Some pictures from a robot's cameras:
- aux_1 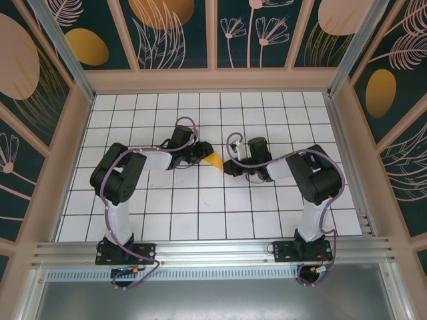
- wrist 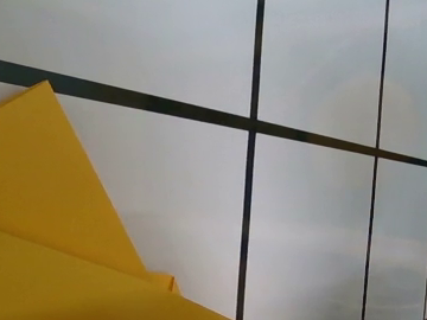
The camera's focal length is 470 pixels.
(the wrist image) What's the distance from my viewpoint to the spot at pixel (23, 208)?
About 8.6 cm.
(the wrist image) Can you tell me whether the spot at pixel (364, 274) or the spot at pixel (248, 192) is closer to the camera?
The spot at pixel (248, 192).
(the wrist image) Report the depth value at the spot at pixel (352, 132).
About 20.3 cm.
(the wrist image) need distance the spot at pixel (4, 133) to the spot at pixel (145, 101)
About 3.7 cm.
